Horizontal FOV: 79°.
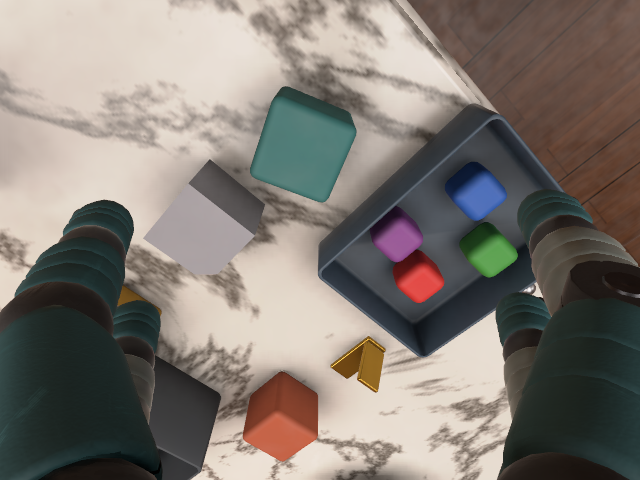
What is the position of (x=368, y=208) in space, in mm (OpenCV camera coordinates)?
(40, -26, 321)

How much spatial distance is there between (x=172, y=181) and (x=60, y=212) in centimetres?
11.0

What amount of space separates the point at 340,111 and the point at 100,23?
7.21 inches

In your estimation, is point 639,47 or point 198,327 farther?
point 639,47

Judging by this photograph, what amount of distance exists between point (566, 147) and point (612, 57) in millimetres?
268

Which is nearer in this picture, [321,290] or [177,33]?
[177,33]

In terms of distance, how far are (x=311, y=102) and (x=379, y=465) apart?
48.0 centimetres

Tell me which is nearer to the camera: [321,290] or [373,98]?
[373,98]

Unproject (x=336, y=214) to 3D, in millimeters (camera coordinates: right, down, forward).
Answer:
(15, -23, 350)

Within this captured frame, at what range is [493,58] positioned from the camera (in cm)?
113.2

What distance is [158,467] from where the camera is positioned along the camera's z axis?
51 millimetres

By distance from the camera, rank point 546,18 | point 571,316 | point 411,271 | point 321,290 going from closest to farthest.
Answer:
point 571,316, point 411,271, point 321,290, point 546,18

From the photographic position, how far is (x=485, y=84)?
116.6 centimetres

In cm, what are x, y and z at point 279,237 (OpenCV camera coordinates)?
(-3.8, -0.2, 36.1)

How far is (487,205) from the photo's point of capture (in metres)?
0.30

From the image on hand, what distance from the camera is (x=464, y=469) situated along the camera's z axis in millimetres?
527

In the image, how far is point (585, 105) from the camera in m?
1.19

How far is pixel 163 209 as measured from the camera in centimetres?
34.8

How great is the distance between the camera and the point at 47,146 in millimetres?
322

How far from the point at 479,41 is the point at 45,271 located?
128.7 cm

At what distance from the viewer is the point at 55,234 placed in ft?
1.18

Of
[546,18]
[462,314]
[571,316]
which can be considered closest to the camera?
[571,316]

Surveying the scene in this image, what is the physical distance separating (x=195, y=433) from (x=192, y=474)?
3.7cm
